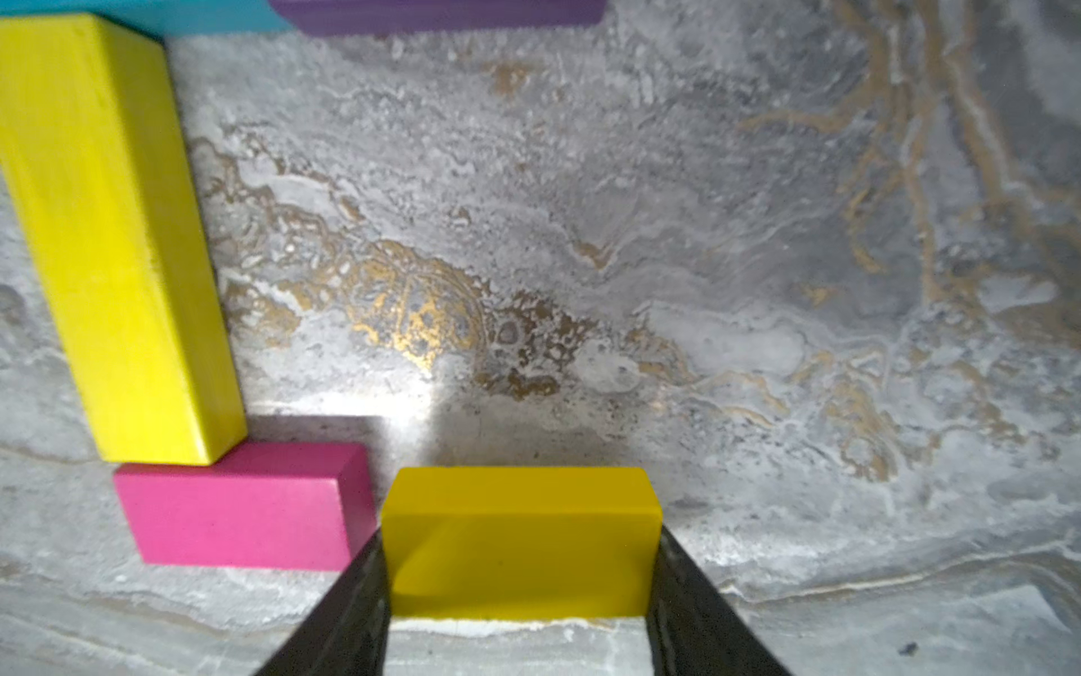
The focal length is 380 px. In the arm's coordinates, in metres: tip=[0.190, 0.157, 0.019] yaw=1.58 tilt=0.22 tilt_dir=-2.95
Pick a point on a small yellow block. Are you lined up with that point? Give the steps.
Small yellow block: at (520, 539)
Going straight down, the gripper lands at: (527, 547)
Gap right in the picture ~ -0.001 m
Gap up in the picture ~ 0.011 m
Picture right, in the arm's axes = (cos(yaw), sin(yaw)) = (cos(1.58), sin(1.58)) = (-0.009, 1.000)
Picture up, in the arm's axes = (-sin(yaw), cos(yaw)) = (-1.000, -0.009)
Move = gap right * picture right + gap up * picture up = -0.001 * (-0.009, 1.000) + 0.011 * (-1.000, -0.009) = (-0.011, -0.001) m
Target = tip + move = (0.190, 0.157) + (-0.011, -0.001) = (0.179, 0.156) m
Length of the move = sqrt((-0.011)**2 + (-0.001)**2) = 0.011 m
Lined up (within 0.02 m)? 0.011 < 0.02, so yes
